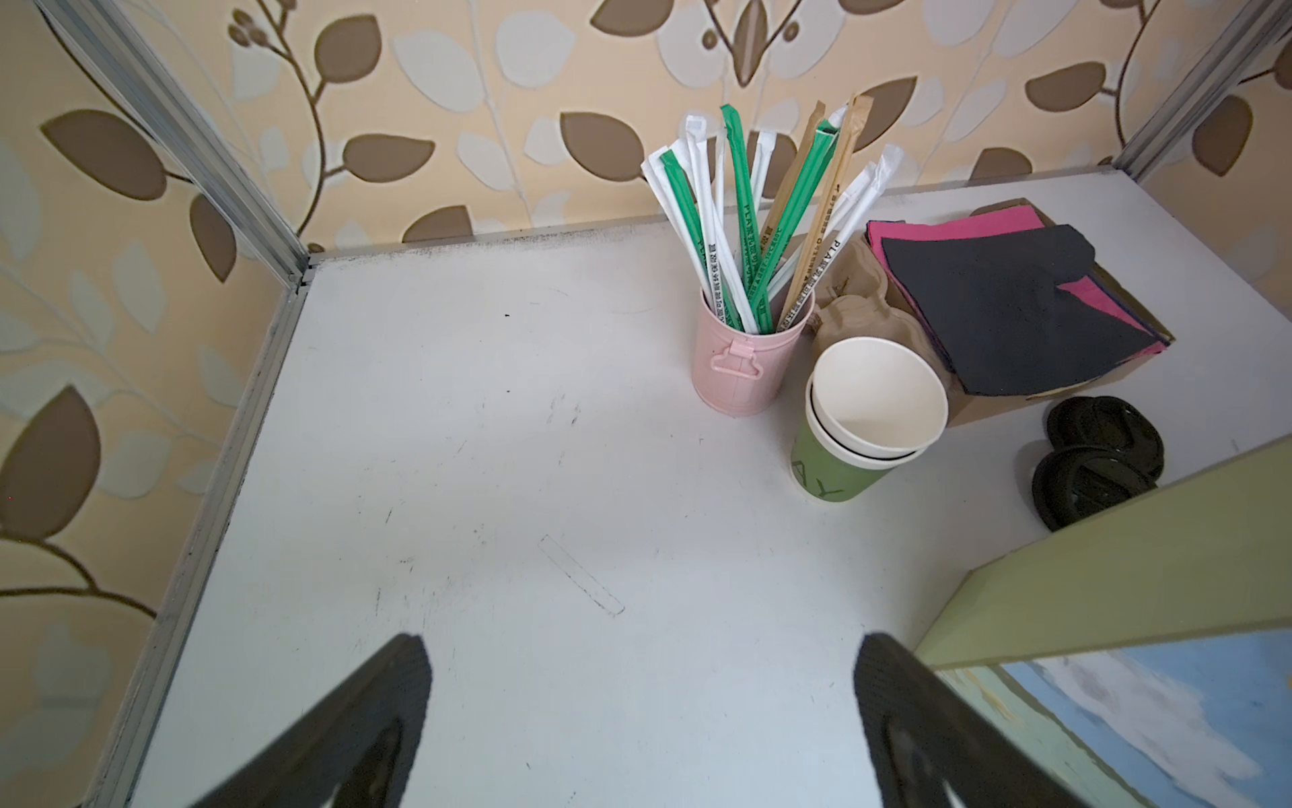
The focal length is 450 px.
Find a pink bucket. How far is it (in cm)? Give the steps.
Pixel: (737, 372)
Edge pixels: (695, 345), (790, 356)
Apparent size = sqrt((790 - 695)^2 + (356 - 345)^2) = 96 px
Actual size ≈ 8.2 cm
Distance = focal length * actual size / apparent size = 450 * 8.2 / 96 = 38.4 cm
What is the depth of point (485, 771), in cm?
31.1
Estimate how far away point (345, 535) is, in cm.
39.7
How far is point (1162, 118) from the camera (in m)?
0.61
